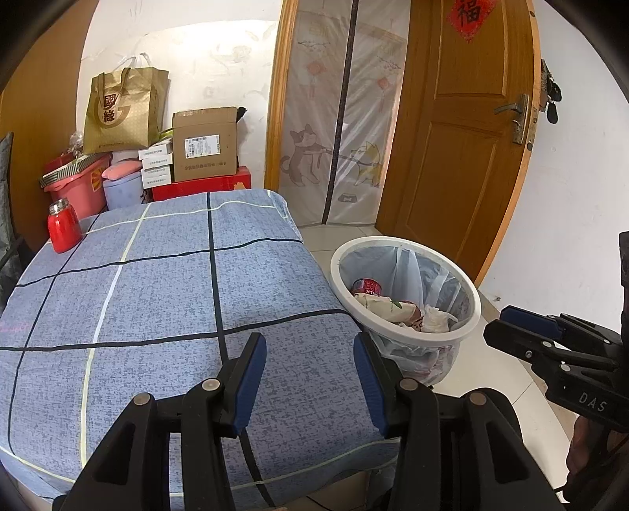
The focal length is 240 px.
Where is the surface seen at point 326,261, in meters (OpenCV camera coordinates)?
(0.081, -0.070, 1.296)

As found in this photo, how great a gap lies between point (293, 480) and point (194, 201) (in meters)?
0.553

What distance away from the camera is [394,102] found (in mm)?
1179

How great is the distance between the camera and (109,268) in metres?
0.279

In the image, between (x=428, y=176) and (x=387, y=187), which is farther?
(x=387, y=187)

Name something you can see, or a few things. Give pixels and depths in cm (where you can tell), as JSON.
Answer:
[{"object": "bin", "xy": [405, 311], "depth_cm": 33.1}, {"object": "flask", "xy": [63, 226]}, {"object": "door", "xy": [464, 138], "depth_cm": 70.8}, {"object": "bag", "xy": [122, 112]}]

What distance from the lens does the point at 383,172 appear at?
4.866 feet

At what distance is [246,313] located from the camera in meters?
0.252

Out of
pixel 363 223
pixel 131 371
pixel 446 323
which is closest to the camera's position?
pixel 131 371

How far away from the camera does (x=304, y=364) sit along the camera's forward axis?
0.207 metres

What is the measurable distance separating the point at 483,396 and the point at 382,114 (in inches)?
63.23

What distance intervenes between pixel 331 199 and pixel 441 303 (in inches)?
49.15

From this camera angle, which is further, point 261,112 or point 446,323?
point 261,112

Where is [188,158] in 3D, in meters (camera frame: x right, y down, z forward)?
(-0.443, -0.420, 0.717)

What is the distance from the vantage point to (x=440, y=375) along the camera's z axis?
0.304 meters

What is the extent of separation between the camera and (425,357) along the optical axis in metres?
0.257

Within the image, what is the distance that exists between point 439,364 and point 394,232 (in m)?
1.259

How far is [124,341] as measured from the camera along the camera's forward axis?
191mm
